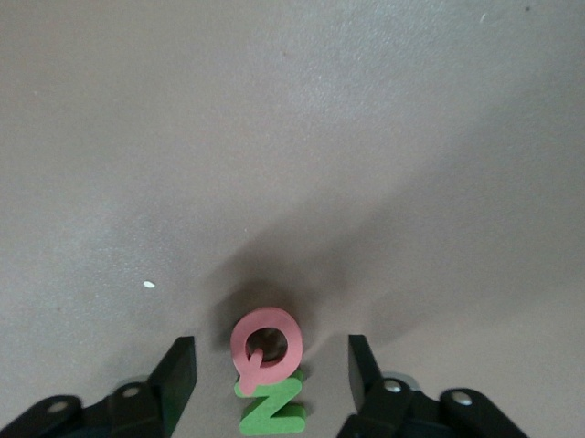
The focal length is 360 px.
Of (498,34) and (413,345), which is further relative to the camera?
(413,345)

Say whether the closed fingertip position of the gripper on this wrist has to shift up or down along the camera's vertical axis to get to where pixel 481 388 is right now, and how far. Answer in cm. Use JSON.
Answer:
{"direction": "down", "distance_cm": 2.3}

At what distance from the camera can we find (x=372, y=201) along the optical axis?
0.156 m

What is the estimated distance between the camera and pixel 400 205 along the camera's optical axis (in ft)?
0.514

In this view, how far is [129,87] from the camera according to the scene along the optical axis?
0.490 ft

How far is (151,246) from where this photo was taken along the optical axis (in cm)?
16.1

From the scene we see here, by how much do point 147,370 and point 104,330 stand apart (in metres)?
0.029

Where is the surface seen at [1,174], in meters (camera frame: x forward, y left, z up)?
(0.156, 0.131, 0.020)

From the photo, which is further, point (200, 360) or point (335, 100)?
point (200, 360)

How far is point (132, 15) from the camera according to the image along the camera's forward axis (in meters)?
0.144

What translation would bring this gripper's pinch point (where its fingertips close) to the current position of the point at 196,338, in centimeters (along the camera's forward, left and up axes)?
(0.5, 3.6, 0.3)

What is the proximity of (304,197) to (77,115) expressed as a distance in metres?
0.105

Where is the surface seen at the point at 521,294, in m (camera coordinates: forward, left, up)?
(0.163, -0.106, -0.034)

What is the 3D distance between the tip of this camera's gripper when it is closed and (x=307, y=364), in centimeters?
2.1

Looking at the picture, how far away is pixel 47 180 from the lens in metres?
0.157

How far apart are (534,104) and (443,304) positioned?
0.313 ft

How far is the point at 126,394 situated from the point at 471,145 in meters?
0.161

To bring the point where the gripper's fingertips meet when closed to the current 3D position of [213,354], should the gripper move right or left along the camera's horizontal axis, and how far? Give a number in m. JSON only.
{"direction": "left", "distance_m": 0.028}

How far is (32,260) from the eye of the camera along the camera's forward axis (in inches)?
6.42

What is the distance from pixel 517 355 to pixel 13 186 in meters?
0.247

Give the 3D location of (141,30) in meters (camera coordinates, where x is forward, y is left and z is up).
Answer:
(0.145, 0.064, 0.079)

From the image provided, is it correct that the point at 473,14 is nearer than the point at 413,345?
Yes

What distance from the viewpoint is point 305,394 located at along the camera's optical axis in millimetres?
174

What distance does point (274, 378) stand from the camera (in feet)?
0.514
